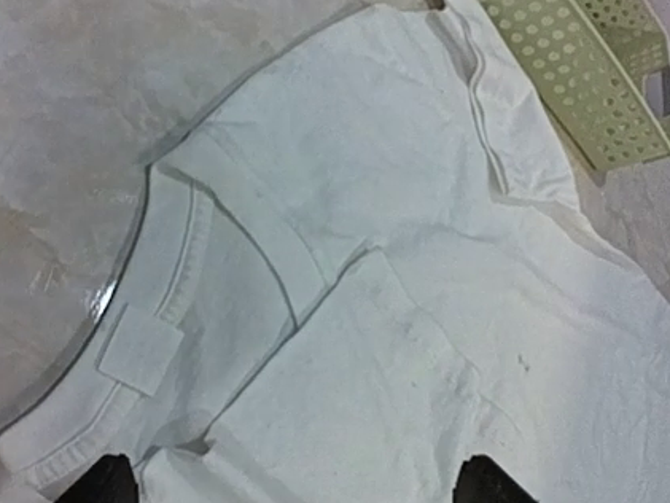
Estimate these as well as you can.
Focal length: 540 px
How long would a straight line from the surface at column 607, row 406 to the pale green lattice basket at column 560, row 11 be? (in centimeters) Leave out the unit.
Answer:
31.9
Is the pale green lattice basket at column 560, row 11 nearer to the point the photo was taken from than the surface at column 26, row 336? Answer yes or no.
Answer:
no
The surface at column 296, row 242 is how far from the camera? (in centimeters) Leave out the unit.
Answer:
25.8
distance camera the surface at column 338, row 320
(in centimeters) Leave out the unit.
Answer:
26.4
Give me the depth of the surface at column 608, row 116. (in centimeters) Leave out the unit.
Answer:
40.9
